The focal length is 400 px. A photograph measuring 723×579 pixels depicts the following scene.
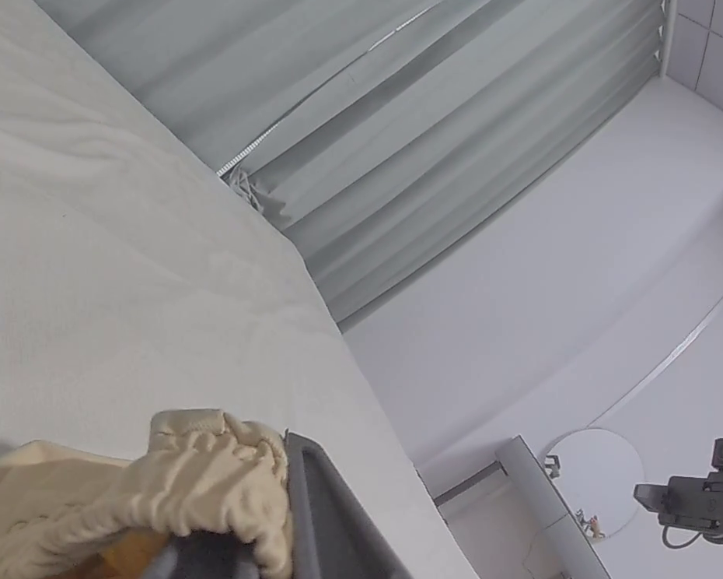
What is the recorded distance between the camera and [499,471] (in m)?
2.36

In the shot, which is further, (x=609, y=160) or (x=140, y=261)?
(x=609, y=160)

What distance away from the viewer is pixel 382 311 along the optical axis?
94.29 inches

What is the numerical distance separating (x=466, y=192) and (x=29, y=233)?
77.21 inches

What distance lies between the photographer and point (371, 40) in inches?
45.57

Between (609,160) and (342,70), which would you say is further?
(609,160)

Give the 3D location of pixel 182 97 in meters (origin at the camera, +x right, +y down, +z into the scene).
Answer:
(-0.507, -0.556, 1.006)

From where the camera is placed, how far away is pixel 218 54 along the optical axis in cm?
95.6

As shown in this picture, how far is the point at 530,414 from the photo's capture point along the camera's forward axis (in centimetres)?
243.0

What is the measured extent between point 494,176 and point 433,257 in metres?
0.57

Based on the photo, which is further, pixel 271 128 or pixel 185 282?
pixel 271 128

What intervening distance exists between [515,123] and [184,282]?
1781 millimetres

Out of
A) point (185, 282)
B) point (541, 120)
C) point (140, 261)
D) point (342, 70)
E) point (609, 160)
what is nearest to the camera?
point (140, 261)

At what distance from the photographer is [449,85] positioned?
142.0cm

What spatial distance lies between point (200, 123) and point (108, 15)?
0.43 metres

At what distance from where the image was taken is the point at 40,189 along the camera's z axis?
340 millimetres

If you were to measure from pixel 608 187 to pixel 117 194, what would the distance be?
2604 millimetres

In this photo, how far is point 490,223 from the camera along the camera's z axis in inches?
92.70

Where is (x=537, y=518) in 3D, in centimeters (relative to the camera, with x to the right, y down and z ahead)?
(100.7, 126.0, 209.0)

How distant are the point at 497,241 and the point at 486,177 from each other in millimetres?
475

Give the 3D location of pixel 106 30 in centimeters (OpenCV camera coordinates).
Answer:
(-62.3, -65.2, 74.9)

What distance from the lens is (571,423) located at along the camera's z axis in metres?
2.39

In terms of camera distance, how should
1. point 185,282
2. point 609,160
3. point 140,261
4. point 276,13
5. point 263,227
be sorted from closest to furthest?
point 140,261
point 185,282
point 276,13
point 263,227
point 609,160
